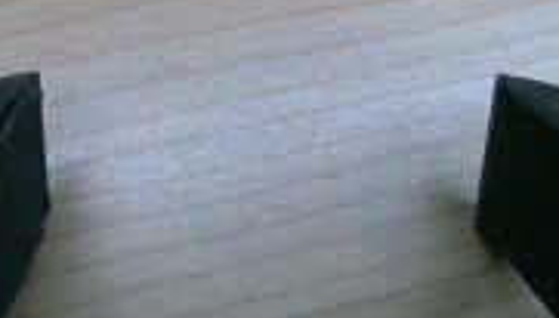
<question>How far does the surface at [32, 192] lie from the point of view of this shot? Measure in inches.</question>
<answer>3.4 inches.</answer>
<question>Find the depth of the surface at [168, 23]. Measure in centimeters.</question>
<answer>12.2 centimeters.</answer>
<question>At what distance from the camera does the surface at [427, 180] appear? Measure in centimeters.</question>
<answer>11.6 centimeters.</answer>
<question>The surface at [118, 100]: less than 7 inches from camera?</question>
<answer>Yes.</answer>
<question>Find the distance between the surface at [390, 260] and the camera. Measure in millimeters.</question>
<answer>110 millimeters.</answer>
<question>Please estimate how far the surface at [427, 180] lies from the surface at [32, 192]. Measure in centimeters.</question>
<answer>6.4 centimeters.</answer>
